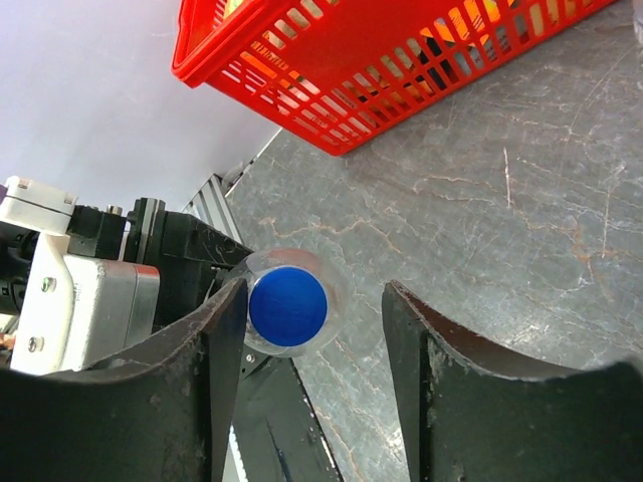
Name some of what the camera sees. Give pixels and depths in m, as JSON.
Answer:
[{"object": "blue cap", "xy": [288, 305], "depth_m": 0.146}]

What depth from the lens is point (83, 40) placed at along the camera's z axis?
21.97 inches

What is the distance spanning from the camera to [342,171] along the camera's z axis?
0.538 m

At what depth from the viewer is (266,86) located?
1.355 feet

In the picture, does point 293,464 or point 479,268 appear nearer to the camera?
point 479,268

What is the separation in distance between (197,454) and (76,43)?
0.661 metres

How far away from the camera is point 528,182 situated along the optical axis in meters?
0.369

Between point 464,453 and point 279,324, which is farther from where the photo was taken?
point 279,324

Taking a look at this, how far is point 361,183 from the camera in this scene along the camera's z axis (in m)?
0.507

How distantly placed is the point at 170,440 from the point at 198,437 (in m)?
0.018

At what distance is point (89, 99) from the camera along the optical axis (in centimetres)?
61.4

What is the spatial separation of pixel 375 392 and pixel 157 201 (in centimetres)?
29.3

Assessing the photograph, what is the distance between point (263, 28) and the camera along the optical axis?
34.7 centimetres

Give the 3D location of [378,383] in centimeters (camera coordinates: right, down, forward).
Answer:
(5.8, 14.0, 39.2)

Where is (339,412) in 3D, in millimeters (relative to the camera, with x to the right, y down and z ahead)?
(20, 177, 408)

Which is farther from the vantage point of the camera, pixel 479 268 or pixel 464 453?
pixel 479 268

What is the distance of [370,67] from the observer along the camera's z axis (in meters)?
0.410

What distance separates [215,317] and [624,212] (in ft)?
1.127
